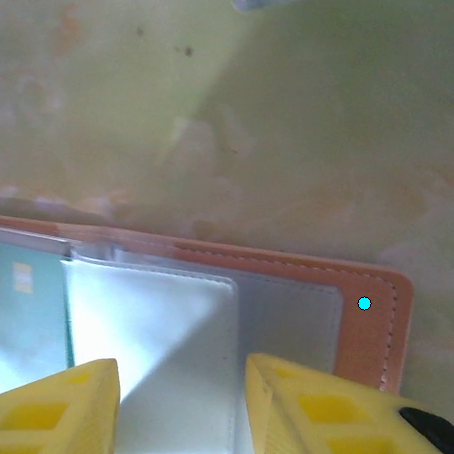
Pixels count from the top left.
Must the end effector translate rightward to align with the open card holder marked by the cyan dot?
Yes

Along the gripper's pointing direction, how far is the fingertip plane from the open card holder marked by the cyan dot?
5 millimetres or so.

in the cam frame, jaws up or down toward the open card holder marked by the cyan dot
Looks like up.

